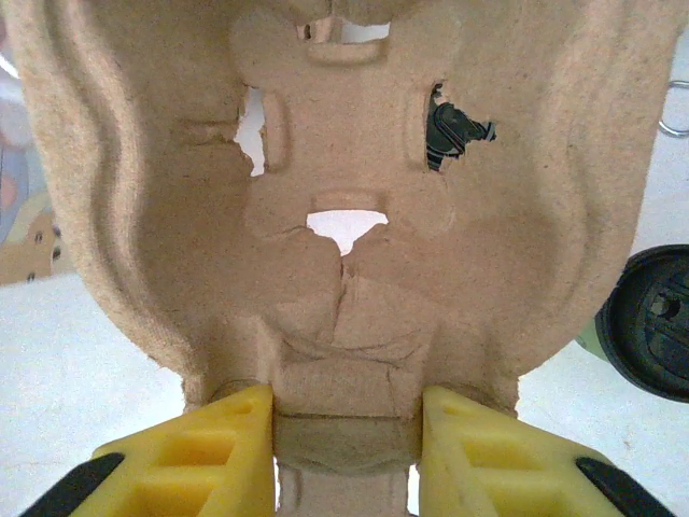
Between the point at 517,32 and the point at 434,205, how far is it?
[A] 3.0 centimeters
[B] 4.4 centimeters
[B]
Between the point at 160,497 and the point at 560,95, how far is it?
[A] 4.2 centimeters
[B] 18.2 centimeters
[C] 8.8 centimeters
[D] 2.0 centimeters
[C]
Between the point at 596,375 and the point at 342,53, how far is it?
[A] 34.3 centimeters
[B] 68.0 centimeters
[C] 17.3 centimeters
[A]
Depth-wise, which is further back, the point at 367,71 or the point at 160,497?
[A] the point at 160,497
[B] the point at 367,71
[B]
From the camera, how far is the point at 342,53?
[A] 7.3 centimeters
[B] 23.3 centimeters
[C] 15.8 centimeters
[D] 10.8 centimeters
[D]
